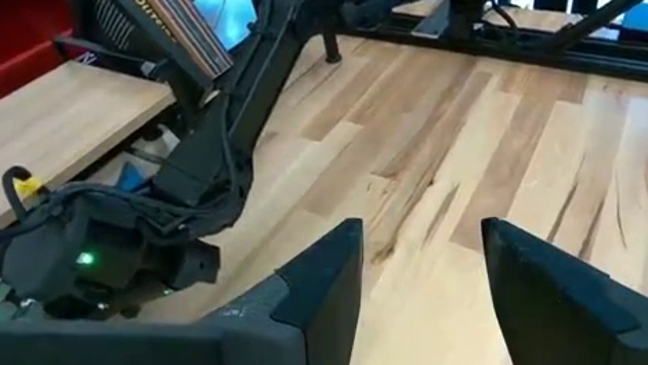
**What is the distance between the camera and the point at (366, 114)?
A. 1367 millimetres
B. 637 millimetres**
B.

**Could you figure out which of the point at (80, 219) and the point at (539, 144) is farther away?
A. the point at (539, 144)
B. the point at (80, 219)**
A.

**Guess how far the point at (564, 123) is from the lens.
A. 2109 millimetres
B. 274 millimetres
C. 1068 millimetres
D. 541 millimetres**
D.

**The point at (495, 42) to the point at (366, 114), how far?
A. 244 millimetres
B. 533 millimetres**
A.

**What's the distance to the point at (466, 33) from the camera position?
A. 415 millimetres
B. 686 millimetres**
B.

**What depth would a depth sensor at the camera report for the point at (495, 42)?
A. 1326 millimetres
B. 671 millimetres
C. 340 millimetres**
B.

